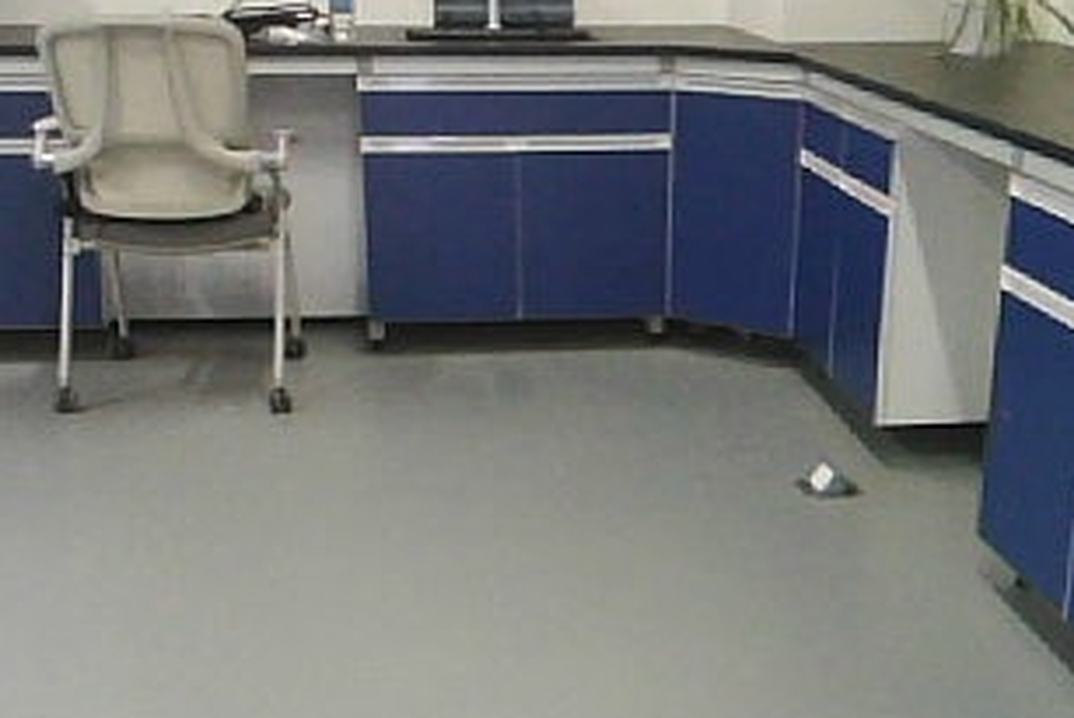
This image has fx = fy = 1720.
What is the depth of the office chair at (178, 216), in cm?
380.4
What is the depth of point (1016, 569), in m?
2.796
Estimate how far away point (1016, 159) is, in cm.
269.8
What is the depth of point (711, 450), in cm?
369.6
